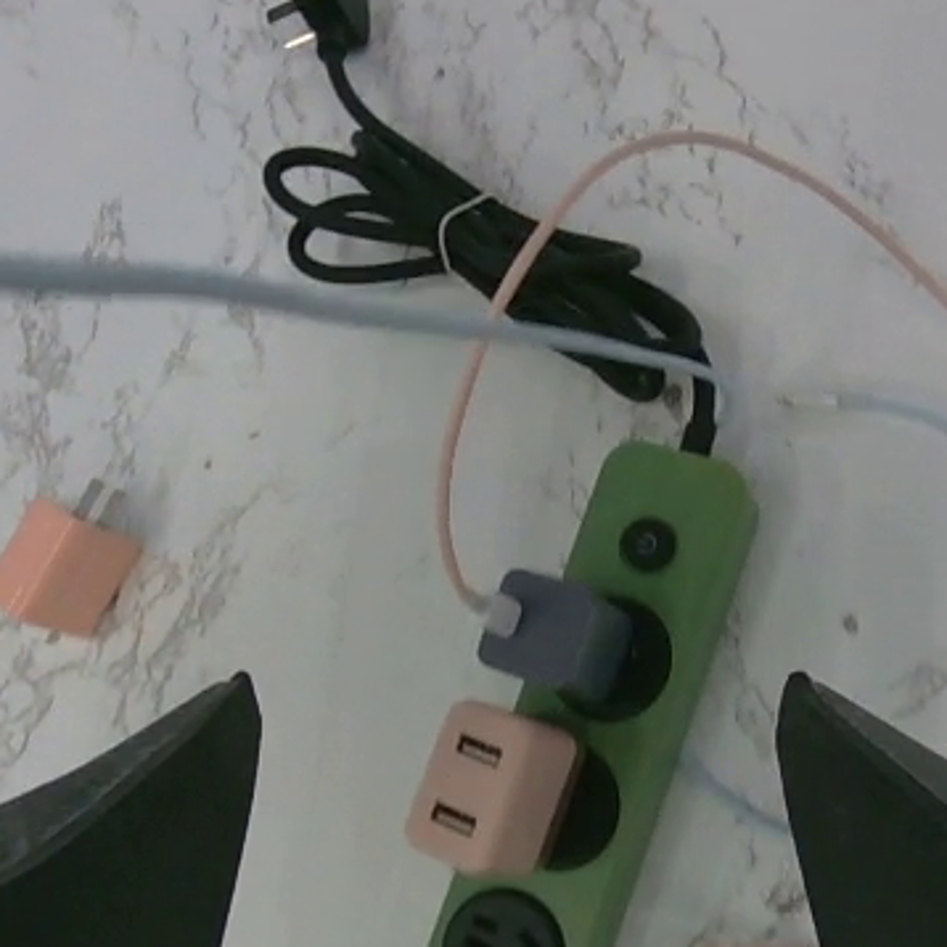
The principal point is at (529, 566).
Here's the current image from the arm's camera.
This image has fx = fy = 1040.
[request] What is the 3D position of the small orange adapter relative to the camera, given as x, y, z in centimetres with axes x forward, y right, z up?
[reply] (37.5, -16.9, -0.1)
